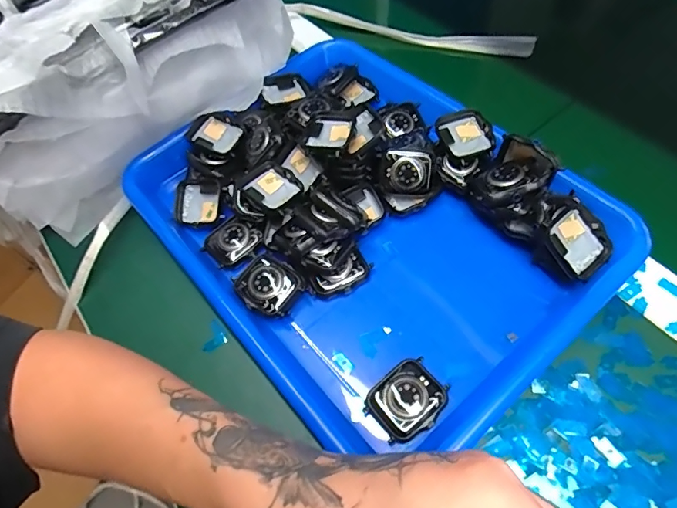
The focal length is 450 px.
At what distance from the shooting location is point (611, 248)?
0.956 feet

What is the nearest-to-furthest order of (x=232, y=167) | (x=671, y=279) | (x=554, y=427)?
(x=554, y=427)
(x=671, y=279)
(x=232, y=167)

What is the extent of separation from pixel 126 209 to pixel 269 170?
0.126 metres

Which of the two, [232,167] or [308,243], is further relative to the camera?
[232,167]

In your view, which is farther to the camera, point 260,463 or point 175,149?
point 175,149

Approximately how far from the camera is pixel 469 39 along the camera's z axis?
0.435 metres

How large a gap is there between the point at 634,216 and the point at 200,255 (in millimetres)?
307

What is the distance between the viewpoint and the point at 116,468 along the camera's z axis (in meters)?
0.214

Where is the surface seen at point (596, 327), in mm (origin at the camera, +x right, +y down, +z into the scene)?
(168, 48, 292)

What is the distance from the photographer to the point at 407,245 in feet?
1.105

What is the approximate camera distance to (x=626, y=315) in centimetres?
29.3

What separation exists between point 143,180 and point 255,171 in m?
0.106

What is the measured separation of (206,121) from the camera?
0.386 metres

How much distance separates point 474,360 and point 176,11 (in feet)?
1.047

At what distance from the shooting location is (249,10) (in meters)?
0.354

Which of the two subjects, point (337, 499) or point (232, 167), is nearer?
point (337, 499)

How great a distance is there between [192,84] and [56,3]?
10.4 centimetres

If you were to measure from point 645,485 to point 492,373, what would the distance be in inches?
3.77

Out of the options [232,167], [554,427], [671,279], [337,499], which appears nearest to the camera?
[337,499]

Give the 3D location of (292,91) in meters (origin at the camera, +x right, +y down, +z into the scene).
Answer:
(-0.042, -0.148, 0.408)

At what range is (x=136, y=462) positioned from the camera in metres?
0.204

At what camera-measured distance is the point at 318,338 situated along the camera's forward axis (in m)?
0.309

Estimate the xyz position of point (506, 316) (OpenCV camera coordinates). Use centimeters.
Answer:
(11.3, 4.2, 30.1)
